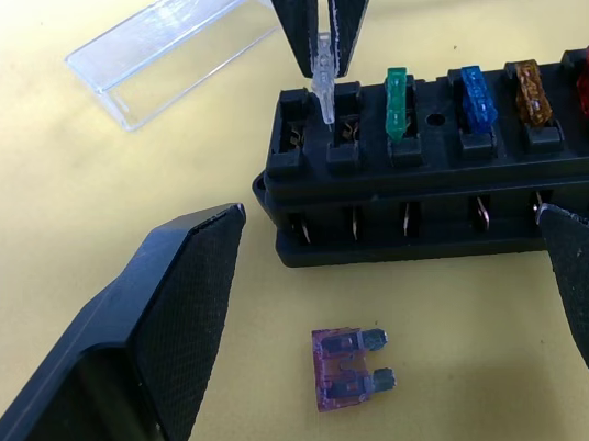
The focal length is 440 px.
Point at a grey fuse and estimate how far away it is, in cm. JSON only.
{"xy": [321, 81], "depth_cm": 10.0}
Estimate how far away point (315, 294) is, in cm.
12.1
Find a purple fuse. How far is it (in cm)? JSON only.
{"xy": [349, 366], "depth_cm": 10.4}
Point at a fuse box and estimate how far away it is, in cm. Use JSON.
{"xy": [452, 179], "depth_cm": 10.6}
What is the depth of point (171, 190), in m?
0.153
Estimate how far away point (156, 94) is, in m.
0.188
